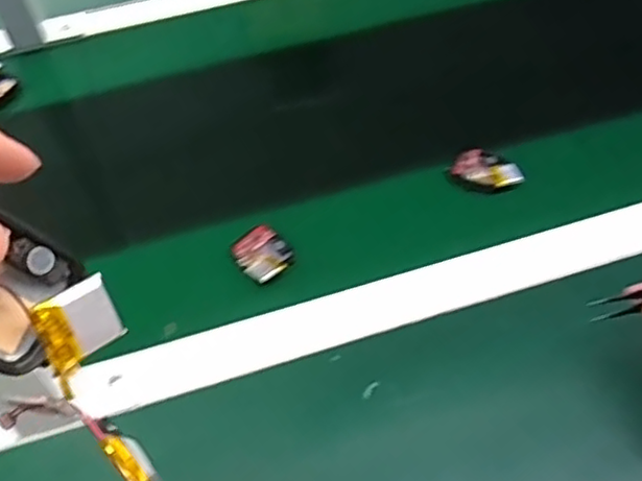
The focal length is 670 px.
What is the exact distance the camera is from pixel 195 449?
2.062ft

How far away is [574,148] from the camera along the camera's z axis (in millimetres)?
539

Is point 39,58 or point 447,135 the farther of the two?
point 447,135

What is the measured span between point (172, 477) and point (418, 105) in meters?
0.75

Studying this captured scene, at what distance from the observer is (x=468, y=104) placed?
42.84 inches

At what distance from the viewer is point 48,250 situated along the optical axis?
0.626 feet

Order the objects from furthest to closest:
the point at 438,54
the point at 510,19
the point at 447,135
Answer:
the point at 447,135 > the point at 438,54 > the point at 510,19

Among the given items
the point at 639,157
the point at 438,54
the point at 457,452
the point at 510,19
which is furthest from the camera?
the point at 438,54

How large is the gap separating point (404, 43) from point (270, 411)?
2.168ft

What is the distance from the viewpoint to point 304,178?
1345 mm

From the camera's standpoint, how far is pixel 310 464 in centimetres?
62.6

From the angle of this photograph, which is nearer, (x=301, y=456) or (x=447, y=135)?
(x=301, y=456)

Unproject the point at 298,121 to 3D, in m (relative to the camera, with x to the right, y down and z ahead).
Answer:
(-0.044, -0.227, 1.266)

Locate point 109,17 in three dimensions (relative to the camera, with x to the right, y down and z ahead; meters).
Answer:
(-0.229, -0.241, 0.711)

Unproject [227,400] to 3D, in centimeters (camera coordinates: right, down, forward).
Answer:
(-8.7, 14.6, 62.6)

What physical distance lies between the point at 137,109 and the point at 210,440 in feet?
1.54

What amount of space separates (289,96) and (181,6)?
0.51m

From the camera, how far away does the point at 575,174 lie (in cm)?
54.6

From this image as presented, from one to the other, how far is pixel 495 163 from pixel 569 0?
39.3 centimetres

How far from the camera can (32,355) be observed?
19.0cm

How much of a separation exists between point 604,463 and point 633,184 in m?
0.22

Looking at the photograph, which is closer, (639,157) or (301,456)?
(639,157)

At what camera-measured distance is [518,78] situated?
0.98 meters
